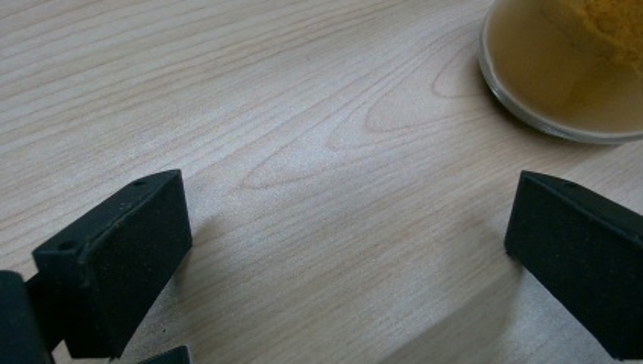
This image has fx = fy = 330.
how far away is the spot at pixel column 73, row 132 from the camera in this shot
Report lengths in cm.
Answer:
11.1 centimeters
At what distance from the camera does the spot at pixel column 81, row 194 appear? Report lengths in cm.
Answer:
10.2 centimeters
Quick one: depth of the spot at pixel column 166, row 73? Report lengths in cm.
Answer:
12.3 centimeters
